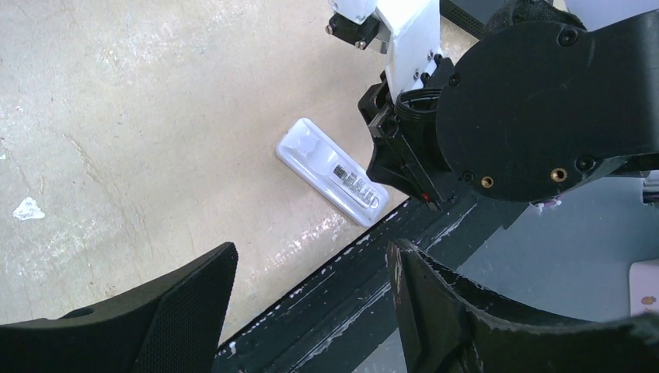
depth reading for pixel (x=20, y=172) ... 24.6 centimeters
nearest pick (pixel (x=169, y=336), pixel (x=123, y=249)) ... pixel (x=169, y=336)
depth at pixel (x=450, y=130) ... 12.8 centimeters
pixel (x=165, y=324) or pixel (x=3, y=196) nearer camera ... pixel (x=165, y=324)
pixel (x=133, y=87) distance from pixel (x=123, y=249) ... 13.6 centimeters
